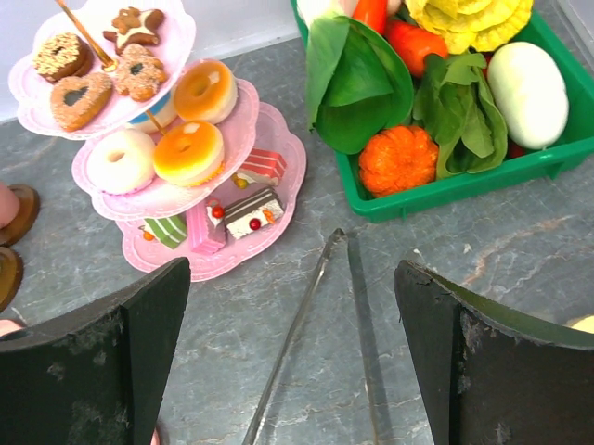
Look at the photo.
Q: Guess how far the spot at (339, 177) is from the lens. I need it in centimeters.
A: around 43.4 centimeters
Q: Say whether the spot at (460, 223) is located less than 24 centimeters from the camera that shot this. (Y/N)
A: N
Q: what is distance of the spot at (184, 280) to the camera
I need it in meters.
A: around 0.146 meters
